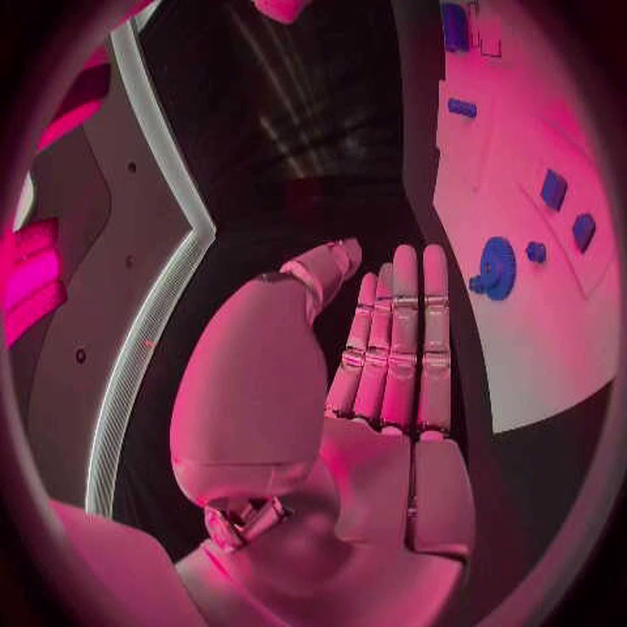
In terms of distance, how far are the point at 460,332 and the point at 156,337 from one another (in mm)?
1611

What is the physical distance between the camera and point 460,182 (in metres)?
0.196

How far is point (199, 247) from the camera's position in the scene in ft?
4.772

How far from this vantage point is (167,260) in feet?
3.919

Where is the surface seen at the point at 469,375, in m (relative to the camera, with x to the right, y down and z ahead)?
(0.257, 0.083, 0.219)

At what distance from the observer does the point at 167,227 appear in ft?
3.900

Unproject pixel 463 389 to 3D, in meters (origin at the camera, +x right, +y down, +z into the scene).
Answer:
(0.263, 0.110, 0.236)

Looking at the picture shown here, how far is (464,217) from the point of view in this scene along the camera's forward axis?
207 mm

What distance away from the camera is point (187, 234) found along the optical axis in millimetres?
1374

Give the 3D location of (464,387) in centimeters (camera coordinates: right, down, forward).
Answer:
(26.3, 10.5, 23.4)

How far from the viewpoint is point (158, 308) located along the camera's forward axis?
1040 mm

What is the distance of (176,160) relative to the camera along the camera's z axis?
1192 millimetres

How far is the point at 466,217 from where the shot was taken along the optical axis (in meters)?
0.199
